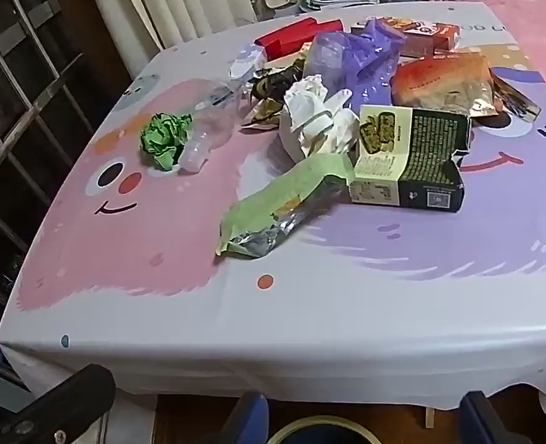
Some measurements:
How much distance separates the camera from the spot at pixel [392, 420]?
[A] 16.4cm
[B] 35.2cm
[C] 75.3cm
C
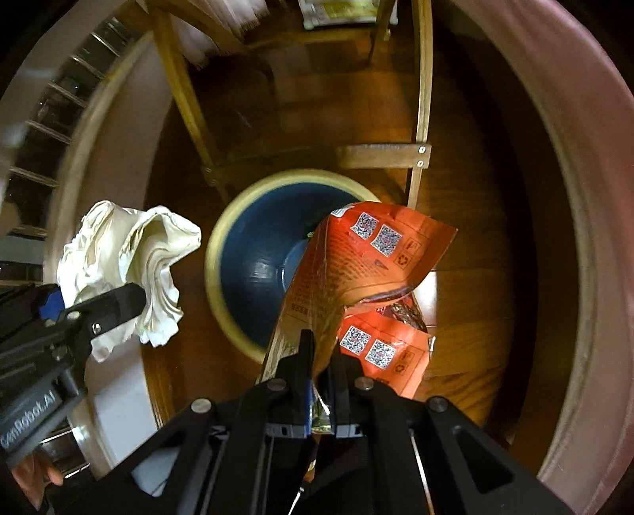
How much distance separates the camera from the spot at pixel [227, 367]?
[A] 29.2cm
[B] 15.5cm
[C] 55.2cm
C
